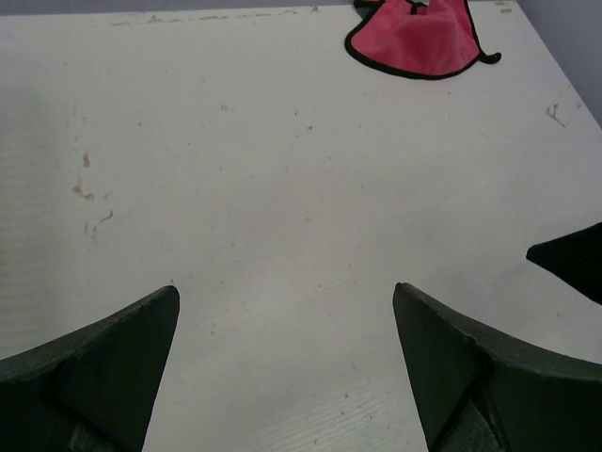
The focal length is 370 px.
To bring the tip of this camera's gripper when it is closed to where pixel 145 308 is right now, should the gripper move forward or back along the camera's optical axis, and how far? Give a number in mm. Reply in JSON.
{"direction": "back", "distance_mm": 33}

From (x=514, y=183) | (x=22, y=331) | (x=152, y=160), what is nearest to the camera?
(x=22, y=331)

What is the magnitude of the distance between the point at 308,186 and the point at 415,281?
0.165 meters

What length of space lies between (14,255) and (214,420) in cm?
23.1

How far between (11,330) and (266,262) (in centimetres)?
22.7

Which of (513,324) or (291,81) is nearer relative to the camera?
(513,324)

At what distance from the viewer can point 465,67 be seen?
0.578 metres

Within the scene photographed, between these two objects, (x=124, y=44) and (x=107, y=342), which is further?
(x=124, y=44)

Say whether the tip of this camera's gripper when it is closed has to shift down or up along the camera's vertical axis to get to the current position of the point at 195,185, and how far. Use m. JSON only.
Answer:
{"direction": "up", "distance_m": 0.071}

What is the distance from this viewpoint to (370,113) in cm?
49.8

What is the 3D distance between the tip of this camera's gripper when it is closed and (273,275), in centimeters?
23.7

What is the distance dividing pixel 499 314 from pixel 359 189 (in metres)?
0.227

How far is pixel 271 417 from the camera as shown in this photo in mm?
334

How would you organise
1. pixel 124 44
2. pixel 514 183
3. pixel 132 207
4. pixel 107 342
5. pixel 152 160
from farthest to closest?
pixel 514 183, pixel 124 44, pixel 152 160, pixel 132 207, pixel 107 342

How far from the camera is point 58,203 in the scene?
35.0 cm

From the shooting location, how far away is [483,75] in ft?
1.958

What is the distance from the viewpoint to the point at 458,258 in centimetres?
45.3

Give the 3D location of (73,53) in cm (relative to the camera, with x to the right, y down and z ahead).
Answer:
(-26.5, -19.9, 41.1)

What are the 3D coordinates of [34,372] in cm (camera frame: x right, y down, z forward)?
(-5.1, 2.7, 6.8)

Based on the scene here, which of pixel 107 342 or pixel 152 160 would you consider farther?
pixel 152 160

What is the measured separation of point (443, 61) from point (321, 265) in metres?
0.373

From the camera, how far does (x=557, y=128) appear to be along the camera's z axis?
1.967 ft

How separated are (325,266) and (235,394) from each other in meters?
0.155

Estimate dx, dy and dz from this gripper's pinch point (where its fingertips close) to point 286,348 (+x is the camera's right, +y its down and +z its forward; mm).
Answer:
(-12, 93, 211)

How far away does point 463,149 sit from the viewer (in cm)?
52.3

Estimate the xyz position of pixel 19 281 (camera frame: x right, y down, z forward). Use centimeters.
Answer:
(-25.3, 4.6, 31.8)

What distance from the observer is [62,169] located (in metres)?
0.362
